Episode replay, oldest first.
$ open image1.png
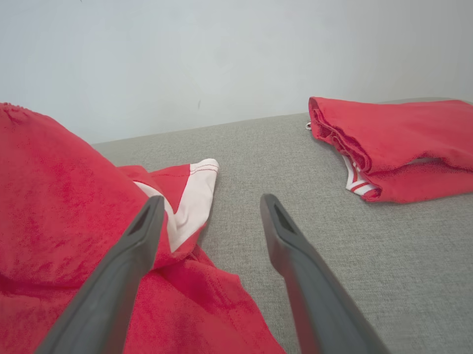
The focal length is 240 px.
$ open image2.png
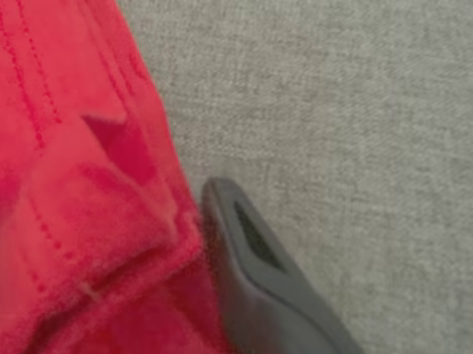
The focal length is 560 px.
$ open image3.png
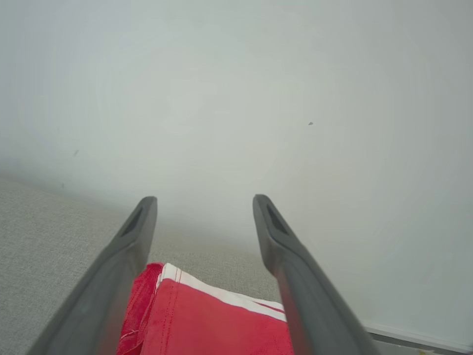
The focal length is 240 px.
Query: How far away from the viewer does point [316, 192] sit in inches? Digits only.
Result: 18.4
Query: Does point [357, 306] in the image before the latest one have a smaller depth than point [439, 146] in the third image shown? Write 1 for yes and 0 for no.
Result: 1
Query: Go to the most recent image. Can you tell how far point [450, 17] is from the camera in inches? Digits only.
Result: 13.2
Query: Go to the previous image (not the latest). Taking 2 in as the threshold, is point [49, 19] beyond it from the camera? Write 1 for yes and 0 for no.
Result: 1
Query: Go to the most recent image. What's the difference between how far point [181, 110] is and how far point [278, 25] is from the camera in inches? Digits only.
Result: 2.1
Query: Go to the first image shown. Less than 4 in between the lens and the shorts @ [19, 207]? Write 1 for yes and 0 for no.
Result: 0
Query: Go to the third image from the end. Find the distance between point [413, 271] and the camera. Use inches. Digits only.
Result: 6.2
